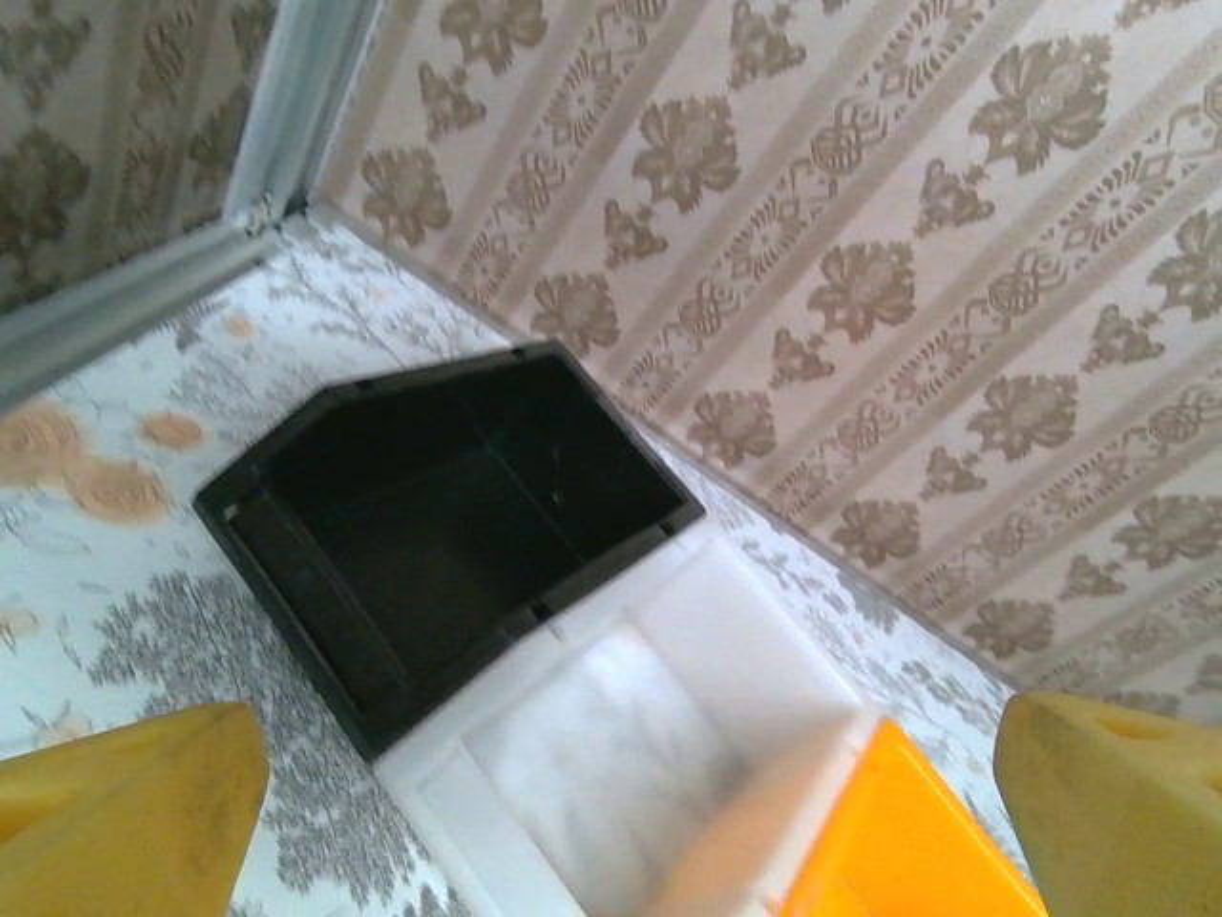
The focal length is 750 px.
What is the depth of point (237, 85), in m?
0.424
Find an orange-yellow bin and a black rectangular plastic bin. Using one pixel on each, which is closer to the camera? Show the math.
Orange-yellow bin: pixel (902, 851), depth ≈ 33.0 cm
Black rectangular plastic bin: pixel (430, 511), depth ≈ 37.3 cm
Compare the depths: 33.0 < 37.3
Answer: orange-yellow bin
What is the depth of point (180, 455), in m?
0.316
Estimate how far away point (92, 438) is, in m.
0.300
